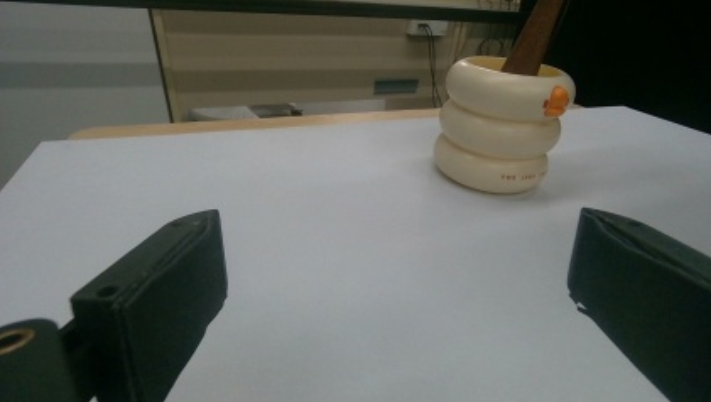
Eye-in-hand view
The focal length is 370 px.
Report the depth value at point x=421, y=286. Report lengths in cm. 21.6
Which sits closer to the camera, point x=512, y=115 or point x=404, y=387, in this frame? point x=404, y=387
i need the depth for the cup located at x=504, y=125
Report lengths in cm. 28.6
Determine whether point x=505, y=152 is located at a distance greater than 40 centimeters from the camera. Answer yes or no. no
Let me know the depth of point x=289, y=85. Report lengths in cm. 143.5
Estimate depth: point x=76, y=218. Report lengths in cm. 25.0
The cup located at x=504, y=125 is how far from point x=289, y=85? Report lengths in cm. 127.1
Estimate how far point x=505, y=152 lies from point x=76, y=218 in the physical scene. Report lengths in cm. 31.9
